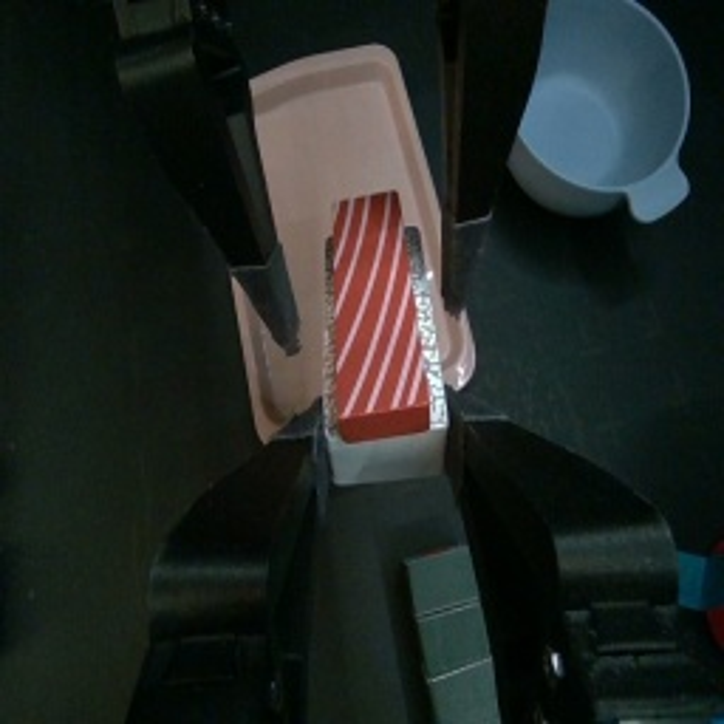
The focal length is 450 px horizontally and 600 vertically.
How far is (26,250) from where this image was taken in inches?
13.60

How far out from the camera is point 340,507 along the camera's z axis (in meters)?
0.296

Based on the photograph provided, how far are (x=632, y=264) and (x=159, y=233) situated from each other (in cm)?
37.1

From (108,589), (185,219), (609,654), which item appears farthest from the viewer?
(185,219)

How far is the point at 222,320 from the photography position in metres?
0.330

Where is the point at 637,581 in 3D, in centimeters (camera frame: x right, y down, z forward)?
(4.4, 2.7, 7.1)

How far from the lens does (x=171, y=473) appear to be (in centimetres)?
30.1

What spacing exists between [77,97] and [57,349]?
0.587ft

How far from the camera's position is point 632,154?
0.340 meters

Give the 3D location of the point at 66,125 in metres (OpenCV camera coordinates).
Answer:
(-0.256, -0.150, 0.377)

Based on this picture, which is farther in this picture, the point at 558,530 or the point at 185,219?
the point at 185,219

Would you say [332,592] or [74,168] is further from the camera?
[74,168]

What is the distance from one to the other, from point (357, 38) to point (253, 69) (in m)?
0.096

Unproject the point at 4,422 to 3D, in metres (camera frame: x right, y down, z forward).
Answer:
(-0.254, 0.033, 0.309)

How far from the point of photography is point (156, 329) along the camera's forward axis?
12.92 inches

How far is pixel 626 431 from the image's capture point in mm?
308

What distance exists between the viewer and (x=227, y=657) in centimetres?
6.8

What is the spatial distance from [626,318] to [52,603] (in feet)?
1.385

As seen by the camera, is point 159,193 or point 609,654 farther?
point 159,193

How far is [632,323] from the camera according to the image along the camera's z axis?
0.329m

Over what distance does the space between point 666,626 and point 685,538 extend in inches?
11.06

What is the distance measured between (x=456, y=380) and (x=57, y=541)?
10.96 inches

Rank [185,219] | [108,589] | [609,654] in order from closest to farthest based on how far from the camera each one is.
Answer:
[609,654] → [108,589] → [185,219]
